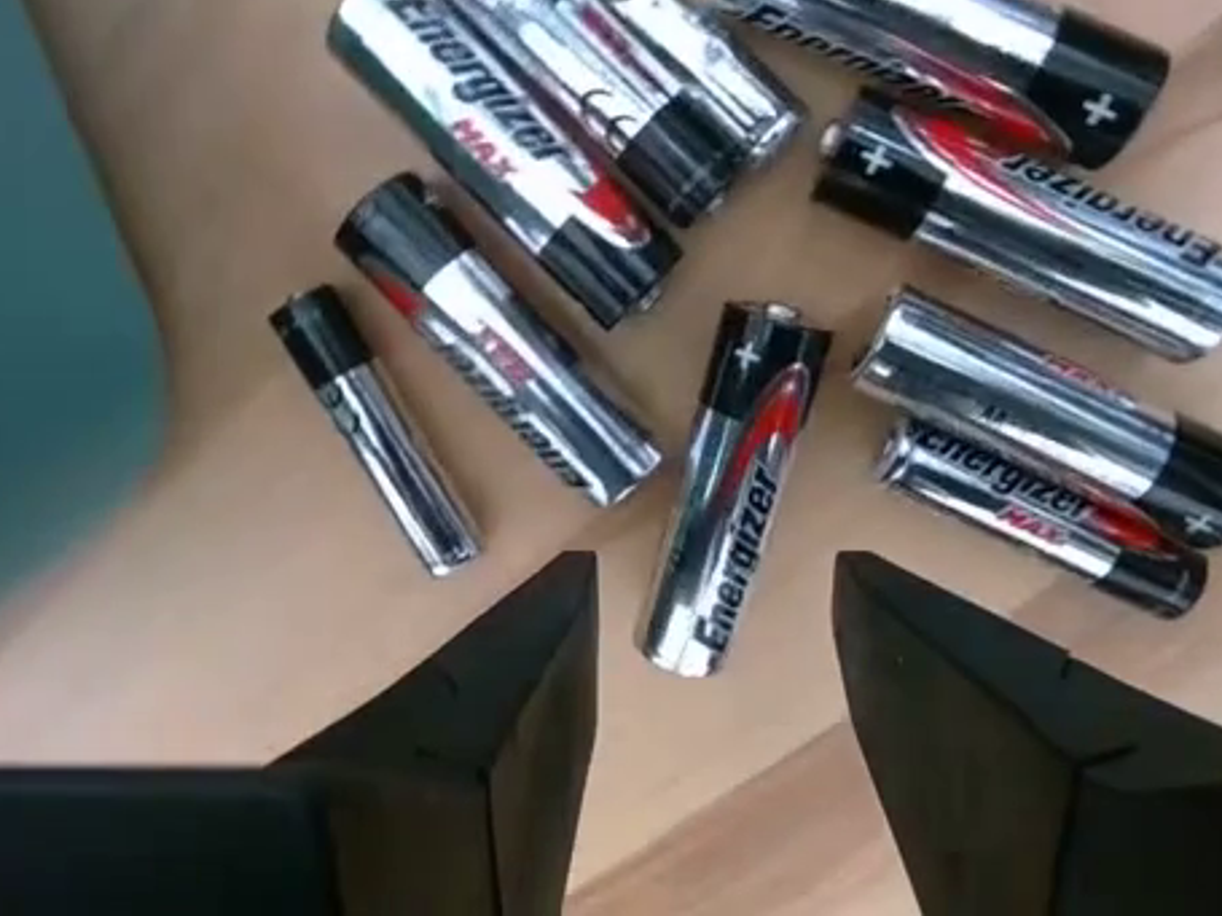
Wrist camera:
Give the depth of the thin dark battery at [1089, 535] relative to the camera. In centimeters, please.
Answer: 10.8 cm
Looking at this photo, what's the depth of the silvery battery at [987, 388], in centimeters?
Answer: 10.3 cm
